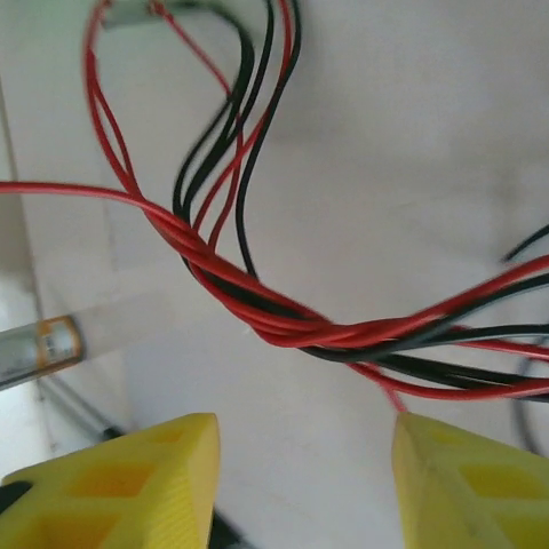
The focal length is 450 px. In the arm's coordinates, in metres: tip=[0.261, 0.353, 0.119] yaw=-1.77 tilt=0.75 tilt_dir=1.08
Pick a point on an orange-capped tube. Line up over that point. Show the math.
Orange-capped tube: pixel (10, 352)
Going straight down, the gripper lands at: (486, 312)
Gap right in the picture ≈ -0.392 m
Gap up in the picture ≈ -0.121 m
Picture right, in the arm's axes = (cos(yaw), sin(yaw)) = (cos(-1.77), sin(-1.77)) = (-0.198, -0.980)
Picture up, in the arm's axes = (-sin(yaw), cos(yaw)) = (0.980, -0.198)
Move = gap right × picture right + gap up × picture up = -0.392 × (-0.198, -0.980) + (-0.121) × (0.980, -0.198) = (-0.041, 0.408) m
Target = tip + move = (0.261, 0.353) + (-0.041, 0.408) = (0.220, 0.761) m
Length of the move = √((-0.041)² + 0.408²) = 0.410 m
Lined up before moving (within 0.02 m)? 0.410 ≥ 0.02, so no
